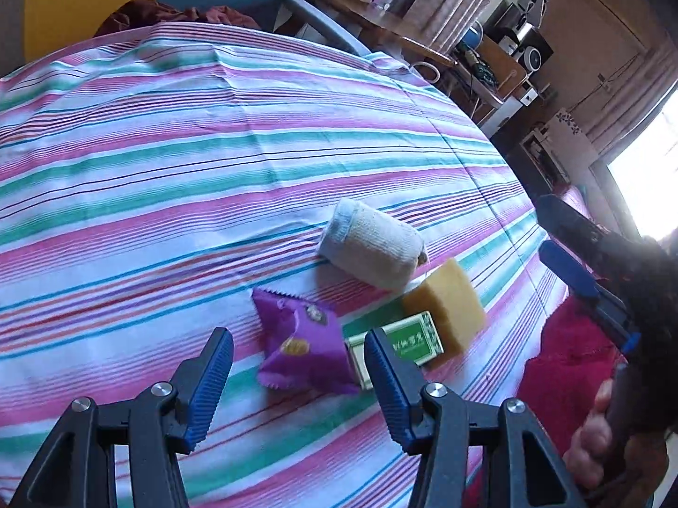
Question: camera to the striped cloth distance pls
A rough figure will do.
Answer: Measured from the camera, the striped cloth is 17 cm away.

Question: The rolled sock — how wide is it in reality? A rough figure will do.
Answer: A grasp on the rolled sock requires a jaw opening of about 7 cm.

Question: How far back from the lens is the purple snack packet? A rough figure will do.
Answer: In this image, the depth of the purple snack packet is roughly 14 cm.

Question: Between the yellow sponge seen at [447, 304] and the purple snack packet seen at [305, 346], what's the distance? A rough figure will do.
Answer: The vector from the yellow sponge to the purple snack packet has a length of 11 cm.

